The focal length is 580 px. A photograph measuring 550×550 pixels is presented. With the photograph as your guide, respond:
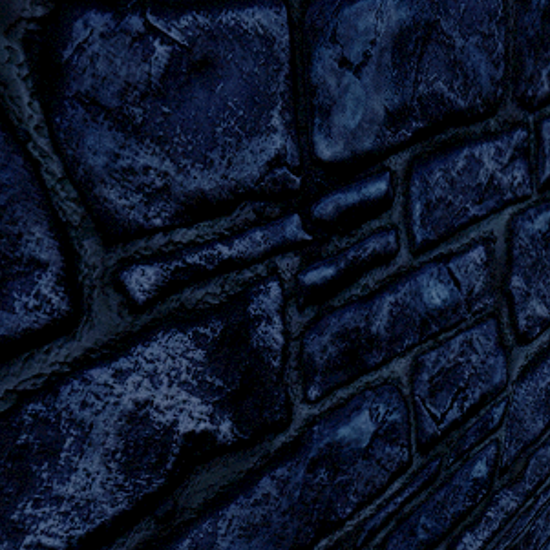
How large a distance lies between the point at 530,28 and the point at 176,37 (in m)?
1.76

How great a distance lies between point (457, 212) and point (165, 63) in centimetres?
145

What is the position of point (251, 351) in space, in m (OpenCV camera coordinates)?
(-0.07, 0.26, 1.98)

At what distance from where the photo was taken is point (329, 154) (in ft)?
6.54

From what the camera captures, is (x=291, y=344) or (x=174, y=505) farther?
(x=291, y=344)

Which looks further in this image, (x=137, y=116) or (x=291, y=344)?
(x=291, y=344)

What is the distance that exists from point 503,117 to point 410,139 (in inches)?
25.4

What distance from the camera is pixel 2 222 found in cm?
145

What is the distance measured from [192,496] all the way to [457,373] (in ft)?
4.81

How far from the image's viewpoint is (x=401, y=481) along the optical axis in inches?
107

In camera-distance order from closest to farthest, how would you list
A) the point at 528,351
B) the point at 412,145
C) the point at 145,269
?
the point at 145,269
the point at 412,145
the point at 528,351

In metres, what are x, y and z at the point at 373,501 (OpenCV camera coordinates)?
(0.46, 1.04, 2.61)

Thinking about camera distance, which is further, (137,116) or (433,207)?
(433,207)

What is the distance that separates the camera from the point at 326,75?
1909 mm

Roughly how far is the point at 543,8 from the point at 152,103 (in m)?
1.97

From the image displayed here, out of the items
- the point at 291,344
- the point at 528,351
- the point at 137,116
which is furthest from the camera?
the point at 528,351

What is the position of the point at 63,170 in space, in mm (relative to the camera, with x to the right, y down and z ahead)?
(-497, -249, 1502)

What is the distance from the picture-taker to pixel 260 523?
2.19 meters

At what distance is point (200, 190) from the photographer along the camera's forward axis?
1732 millimetres

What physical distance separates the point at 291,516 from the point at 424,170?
147 centimetres

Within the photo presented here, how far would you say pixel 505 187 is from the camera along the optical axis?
106 inches

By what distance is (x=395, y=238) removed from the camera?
90.3 inches

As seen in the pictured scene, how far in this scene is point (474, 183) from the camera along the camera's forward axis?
2.53 meters
